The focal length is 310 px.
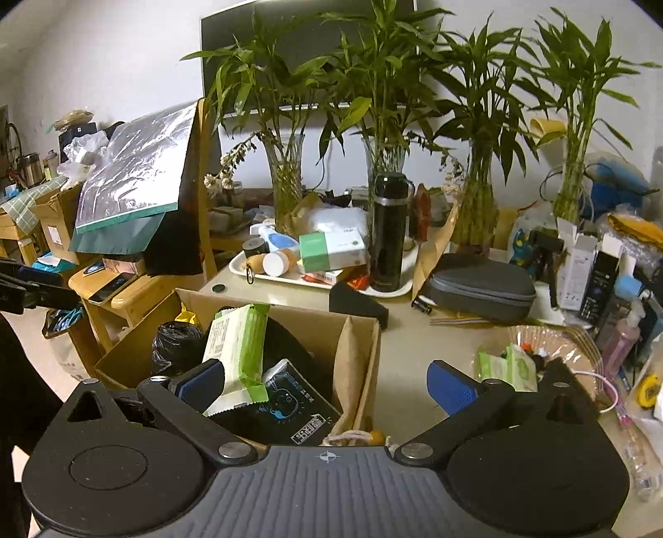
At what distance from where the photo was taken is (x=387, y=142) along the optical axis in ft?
1.952

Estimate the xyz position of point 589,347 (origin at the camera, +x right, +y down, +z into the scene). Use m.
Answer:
(0.428, 0.098, 0.367)

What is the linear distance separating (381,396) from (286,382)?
0.801 ft

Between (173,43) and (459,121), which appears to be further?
(173,43)

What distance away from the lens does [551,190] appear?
90.4 centimetres

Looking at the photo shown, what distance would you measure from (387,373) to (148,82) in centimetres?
180.0

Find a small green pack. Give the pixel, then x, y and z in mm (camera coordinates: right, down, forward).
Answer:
(508,366), at (270, 120, 400)

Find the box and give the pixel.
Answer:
(290, 319)

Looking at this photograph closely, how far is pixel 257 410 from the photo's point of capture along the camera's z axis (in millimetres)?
217

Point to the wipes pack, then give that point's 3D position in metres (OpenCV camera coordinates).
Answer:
[238, 344], at (-0.071, 0.045, 0.238)

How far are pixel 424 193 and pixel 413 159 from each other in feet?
0.689

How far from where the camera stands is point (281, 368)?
8.98 inches

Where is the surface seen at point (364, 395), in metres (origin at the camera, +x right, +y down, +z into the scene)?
(0.028, 0.084, 0.231)

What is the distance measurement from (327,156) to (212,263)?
65.8 cm

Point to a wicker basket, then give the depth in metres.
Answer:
(580, 344), 0.384 metres

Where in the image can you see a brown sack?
(352, 364)

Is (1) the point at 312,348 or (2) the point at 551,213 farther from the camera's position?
(2) the point at 551,213

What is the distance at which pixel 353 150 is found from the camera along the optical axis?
1.186m

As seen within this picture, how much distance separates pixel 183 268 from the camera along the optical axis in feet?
2.839

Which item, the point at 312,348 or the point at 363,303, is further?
the point at 363,303

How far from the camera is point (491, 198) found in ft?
2.075

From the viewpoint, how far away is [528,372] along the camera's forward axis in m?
0.381

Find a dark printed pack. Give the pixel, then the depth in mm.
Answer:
(298,397), 225 mm
